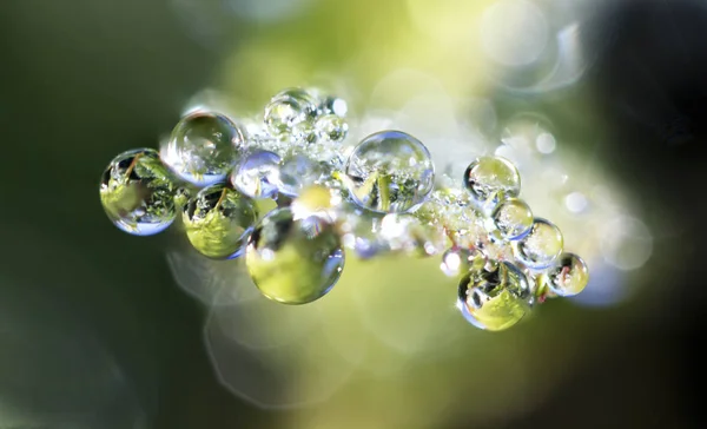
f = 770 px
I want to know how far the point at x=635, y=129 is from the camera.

0.031 meters

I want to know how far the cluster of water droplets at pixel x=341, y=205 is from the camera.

0.022 meters

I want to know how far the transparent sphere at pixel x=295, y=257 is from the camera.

0.019 meters

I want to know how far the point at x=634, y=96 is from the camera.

0.031 meters

